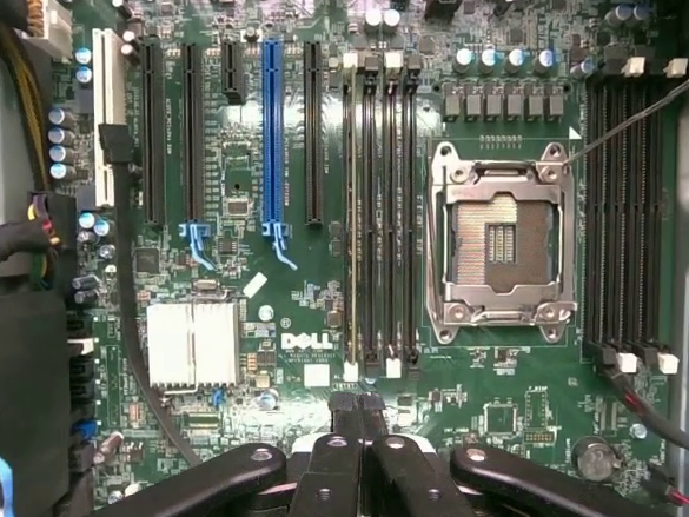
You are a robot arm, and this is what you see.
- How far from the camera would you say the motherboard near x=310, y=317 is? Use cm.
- 24 cm
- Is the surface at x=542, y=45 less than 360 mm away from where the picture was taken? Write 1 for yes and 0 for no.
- 1
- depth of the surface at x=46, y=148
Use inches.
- 9 in
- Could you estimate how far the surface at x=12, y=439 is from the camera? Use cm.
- 18 cm
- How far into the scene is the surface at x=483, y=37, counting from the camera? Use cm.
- 24 cm
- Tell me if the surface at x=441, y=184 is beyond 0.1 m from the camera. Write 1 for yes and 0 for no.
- 1
